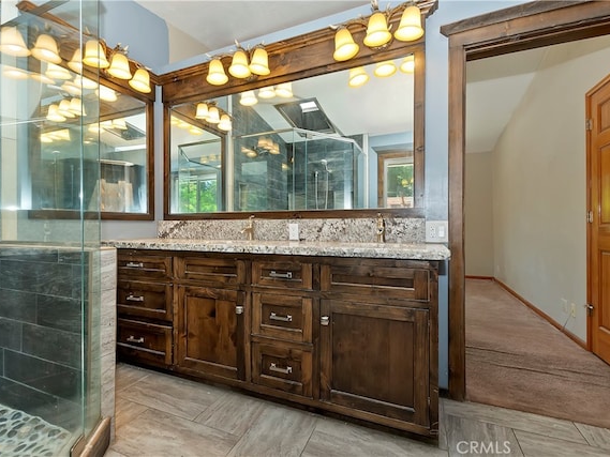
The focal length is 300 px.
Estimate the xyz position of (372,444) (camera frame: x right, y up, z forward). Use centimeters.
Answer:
(30, -98, 137)

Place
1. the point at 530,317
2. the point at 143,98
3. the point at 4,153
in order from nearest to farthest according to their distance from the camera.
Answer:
1. the point at 4,153
2. the point at 143,98
3. the point at 530,317

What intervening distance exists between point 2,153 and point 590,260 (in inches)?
166

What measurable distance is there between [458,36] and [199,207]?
7.11 feet

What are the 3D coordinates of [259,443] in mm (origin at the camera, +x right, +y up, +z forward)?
(-209, -985, 1362)

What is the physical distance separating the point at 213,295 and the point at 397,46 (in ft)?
6.30

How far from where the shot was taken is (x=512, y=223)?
4.79 m

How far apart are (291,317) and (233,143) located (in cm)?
155

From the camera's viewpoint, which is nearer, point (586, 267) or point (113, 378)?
point (113, 378)

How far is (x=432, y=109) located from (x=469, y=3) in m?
0.63

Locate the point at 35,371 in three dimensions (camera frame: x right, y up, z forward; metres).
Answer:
(-1.43, -0.76, 1.53)

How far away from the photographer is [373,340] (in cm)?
140

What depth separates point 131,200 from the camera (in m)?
2.45

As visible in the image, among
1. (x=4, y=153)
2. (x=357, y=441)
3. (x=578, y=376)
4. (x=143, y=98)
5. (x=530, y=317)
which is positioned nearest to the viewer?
(x=357, y=441)

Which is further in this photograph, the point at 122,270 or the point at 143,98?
the point at 143,98

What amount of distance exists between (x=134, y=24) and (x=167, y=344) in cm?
257

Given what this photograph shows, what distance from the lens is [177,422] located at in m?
1.50

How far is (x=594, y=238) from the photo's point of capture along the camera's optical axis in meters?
2.46

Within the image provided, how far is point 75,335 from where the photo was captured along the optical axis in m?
1.38

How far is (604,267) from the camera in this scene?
235 centimetres

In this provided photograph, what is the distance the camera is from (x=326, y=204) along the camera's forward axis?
215cm

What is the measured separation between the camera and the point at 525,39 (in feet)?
5.65

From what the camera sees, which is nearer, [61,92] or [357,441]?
[357,441]
